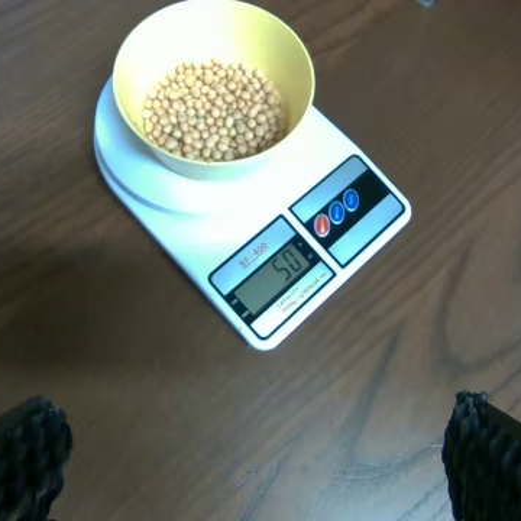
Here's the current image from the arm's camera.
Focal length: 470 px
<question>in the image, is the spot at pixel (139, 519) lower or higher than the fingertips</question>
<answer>The spot at pixel (139, 519) is lower in the image.</answer>
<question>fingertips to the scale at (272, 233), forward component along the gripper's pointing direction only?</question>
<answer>Roughly 22.3 cm.</answer>
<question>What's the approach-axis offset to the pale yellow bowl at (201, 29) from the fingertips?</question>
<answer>It's 27.7 cm.</answer>
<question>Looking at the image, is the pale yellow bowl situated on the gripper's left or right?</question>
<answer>Should be left.</answer>
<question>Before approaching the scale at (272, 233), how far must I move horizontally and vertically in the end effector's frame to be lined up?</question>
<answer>Go 0.8 cm right and 5.1 cm down.</answer>
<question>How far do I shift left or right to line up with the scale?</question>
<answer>0.8 cm right to line up with the scale.</answer>
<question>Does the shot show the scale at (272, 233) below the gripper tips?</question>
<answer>No.</answer>
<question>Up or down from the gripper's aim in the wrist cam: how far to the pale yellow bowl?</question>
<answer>Approximately 7.3 cm up.</answer>
